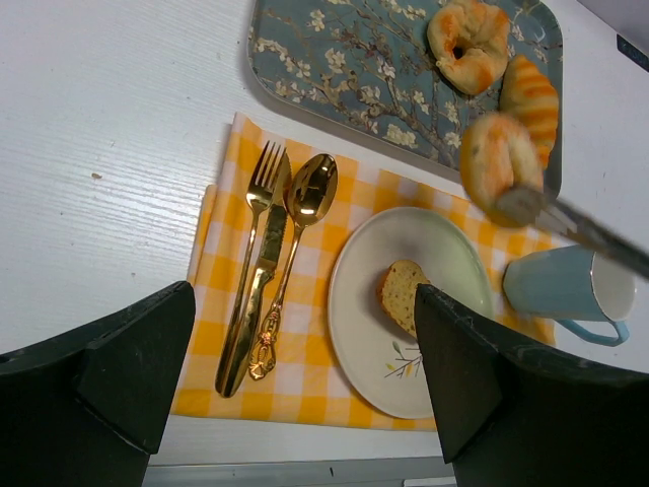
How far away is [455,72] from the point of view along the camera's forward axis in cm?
46.3

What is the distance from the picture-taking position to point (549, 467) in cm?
6.8

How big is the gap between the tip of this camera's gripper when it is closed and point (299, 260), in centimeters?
21.1

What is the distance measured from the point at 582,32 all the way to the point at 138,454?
0.838 meters

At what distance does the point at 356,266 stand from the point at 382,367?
0.100 meters

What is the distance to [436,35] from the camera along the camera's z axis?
451mm

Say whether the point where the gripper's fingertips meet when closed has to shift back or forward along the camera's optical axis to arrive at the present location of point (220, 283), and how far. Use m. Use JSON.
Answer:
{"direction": "forward", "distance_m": 0.171}

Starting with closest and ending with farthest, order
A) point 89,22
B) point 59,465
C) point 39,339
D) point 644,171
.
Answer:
point 59,465 → point 39,339 → point 89,22 → point 644,171

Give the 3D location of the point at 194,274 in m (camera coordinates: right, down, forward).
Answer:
(-0.098, 0.022, 0.318)

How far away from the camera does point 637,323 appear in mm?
613

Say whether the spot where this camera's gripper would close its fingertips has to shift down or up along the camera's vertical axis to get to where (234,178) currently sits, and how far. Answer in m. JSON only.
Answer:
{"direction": "up", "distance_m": 0.074}

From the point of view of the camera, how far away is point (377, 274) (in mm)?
392

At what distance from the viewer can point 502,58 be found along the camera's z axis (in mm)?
468

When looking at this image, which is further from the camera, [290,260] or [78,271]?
[290,260]

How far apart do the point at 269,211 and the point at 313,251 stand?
55 mm

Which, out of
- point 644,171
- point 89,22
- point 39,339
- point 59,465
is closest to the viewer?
point 59,465

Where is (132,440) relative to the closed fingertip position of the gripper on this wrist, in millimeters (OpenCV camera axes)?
(-42, 32, -49)

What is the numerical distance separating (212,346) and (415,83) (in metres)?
0.356

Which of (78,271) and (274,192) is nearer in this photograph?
(78,271)

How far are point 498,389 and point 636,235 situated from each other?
0.746 meters

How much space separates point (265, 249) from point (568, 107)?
1.789ft

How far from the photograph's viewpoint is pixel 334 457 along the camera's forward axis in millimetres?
359

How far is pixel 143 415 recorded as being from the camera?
4.20 inches

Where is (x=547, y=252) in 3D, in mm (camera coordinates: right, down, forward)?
(260, 5, 445)

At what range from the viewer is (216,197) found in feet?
1.067

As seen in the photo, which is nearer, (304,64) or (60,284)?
(60,284)

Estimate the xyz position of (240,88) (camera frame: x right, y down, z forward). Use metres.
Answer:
(-0.069, -0.144, 0.361)
